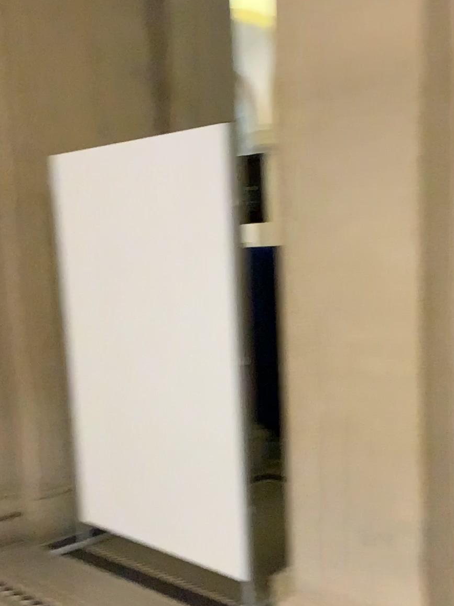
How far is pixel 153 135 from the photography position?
4707mm

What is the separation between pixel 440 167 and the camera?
8.07ft

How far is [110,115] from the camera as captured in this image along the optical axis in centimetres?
471

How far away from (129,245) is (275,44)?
50.1 inches

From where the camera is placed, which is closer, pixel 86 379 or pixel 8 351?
pixel 86 379

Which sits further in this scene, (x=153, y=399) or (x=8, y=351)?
(x=8, y=351)

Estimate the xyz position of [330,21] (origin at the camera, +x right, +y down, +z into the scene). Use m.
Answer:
(0.30, -0.81, 2.50)

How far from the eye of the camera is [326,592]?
269 centimetres

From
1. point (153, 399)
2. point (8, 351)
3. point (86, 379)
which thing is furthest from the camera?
point (8, 351)

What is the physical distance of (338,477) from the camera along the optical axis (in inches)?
103

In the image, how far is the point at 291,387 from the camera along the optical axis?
2.73 metres

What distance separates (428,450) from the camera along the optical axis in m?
2.48

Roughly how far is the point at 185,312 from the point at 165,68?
2.08 m

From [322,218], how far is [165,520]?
1706 mm

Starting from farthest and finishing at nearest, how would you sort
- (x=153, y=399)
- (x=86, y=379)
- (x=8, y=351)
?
(x=8, y=351)
(x=86, y=379)
(x=153, y=399)

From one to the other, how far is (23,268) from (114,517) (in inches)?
52.1

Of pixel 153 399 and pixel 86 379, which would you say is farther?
pixel 86 379

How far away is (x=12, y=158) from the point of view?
14.0ft

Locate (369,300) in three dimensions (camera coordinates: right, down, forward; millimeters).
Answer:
(424, -7, 2475)

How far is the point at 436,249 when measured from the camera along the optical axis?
247 centimetres

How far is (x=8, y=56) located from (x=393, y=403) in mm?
2792

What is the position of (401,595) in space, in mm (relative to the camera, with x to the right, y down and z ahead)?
(531, 891, 2464)

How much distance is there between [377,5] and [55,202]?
2122 mm
